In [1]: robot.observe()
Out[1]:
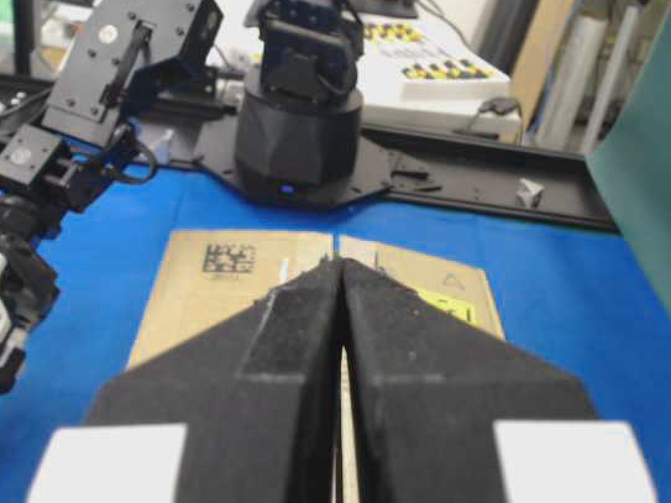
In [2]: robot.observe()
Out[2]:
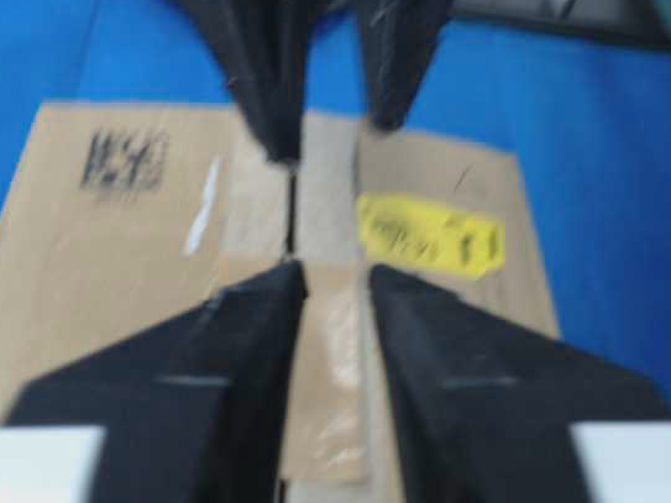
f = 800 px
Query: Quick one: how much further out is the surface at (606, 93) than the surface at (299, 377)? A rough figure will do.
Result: Roughly 35 cm
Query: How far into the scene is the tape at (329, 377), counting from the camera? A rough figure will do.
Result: Roughly 26 cm
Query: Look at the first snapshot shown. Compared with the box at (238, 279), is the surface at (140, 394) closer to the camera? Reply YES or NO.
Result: YES
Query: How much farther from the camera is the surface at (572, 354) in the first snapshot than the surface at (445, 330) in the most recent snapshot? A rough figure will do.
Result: 56 cm
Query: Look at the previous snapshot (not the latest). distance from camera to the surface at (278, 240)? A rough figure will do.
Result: Roughly 51 cm
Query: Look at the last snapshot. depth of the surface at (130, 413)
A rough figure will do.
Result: Roughly 8 cm
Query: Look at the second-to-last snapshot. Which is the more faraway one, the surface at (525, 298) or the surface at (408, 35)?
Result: The surface at (408, 35)
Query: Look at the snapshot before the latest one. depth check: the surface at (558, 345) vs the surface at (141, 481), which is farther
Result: The surface at (558, 345)
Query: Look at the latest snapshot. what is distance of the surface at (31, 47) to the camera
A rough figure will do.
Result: Roughly 53 cm
